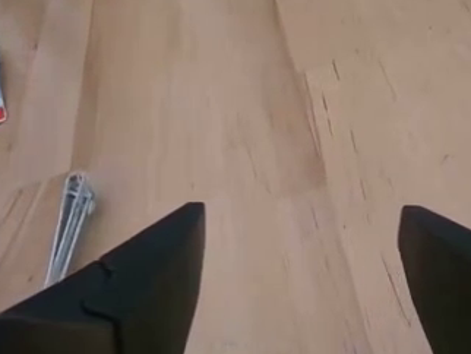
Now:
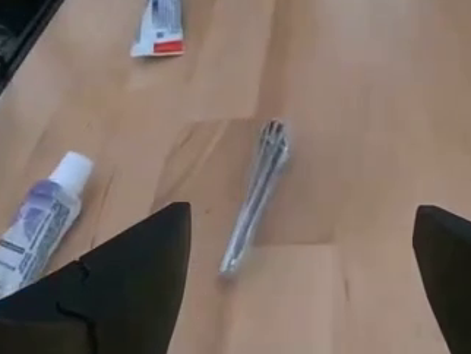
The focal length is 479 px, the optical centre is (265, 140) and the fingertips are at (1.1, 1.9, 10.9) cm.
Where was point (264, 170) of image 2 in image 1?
[68, 225]
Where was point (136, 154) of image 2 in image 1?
out of view
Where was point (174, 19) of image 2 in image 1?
out of view
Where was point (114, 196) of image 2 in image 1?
out of view
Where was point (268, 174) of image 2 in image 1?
[73, 228]
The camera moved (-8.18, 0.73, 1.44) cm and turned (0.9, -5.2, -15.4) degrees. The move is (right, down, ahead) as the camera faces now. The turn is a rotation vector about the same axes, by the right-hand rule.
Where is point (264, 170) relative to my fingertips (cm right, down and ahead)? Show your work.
In image 1: (68, 225)
Lens distortion: small
Without the rotation = (68, 225) rotated by (-0.9, 5.2, 15.4) degrees = (101, 182)
Shift in x = 101 - 264 = -163 px
Pixels from centre = 101 - 265 = -164 px
Depth = (focal length * move right - pixels from centre * move ahead) / shift = (479 * (-8.18) - (-164) * 1.44) / (-163) = (-3918.22 - (-236.16)) / (-163) = -3682.06 / (-163) = 22.6 cm
Right of the camera = (x - centre x) * depth / focal length = (264 - 265) * 22.6 / 479 = 0.0 cm
Down from the camera = (y - centre y) * depth / focal length = (170 - 140) * 22.6 / 479 = 1.4 cm
Offset = (right, down, depth) - fingertips = (0.0, 1.4, 22.6) - (1.1, 1.9, 10.9) = (-1.1, -0.5, 11.7) cm
Between the fingers? no
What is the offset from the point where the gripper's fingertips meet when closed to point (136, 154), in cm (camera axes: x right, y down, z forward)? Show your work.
In image 1: out of view, so can't triangulate
Estimated depth ~ 26.8 cm
Right of the camera = (x - centre x) * depth / focal length = (136 - 265) * 26.8 / 479 = -7.2 cm
Down from the camera = (y - centre y) * depth / focal length = (154 - 140) * 26.8 / 479 = 0.8 cm
Offset = (right, down, depth) - fingertips = (-7.2, 0.8, 26.8) - (1.1, 1.9, 10.9) = (-8.3, -1.1, 15.9) cm
Between the fingers? no
